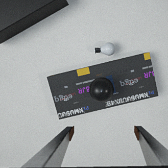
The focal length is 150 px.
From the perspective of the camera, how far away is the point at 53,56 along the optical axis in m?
0.303

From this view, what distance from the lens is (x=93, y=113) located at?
0.312 metres

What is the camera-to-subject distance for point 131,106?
296 millimetres

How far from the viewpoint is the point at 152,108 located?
0.950 ft

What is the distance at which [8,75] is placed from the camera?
32.5cm

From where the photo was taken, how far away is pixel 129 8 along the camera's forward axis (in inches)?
10.26
